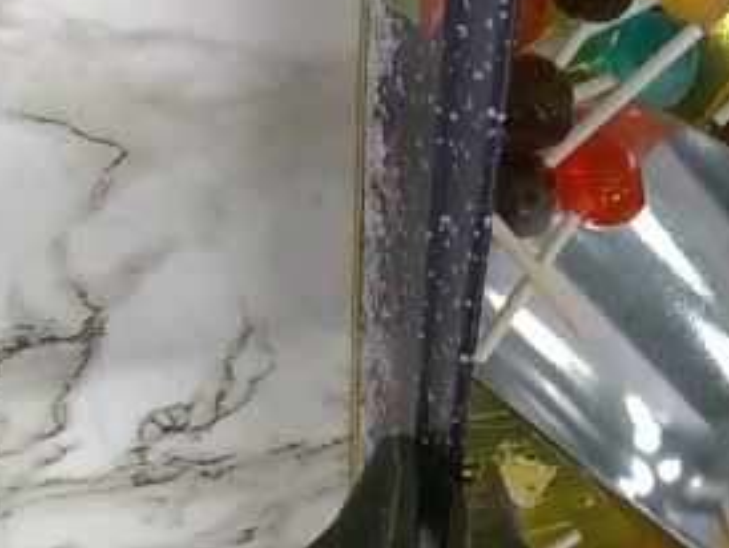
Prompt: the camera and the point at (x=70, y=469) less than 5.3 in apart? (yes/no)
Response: no

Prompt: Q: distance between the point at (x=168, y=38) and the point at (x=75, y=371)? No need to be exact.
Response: 2 in

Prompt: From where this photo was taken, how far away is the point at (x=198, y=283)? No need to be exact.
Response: 7 in

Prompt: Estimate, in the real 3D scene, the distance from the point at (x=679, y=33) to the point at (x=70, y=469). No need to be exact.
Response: 5 in

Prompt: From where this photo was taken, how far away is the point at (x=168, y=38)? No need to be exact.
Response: 6 in

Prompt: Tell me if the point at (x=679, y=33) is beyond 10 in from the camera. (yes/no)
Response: no

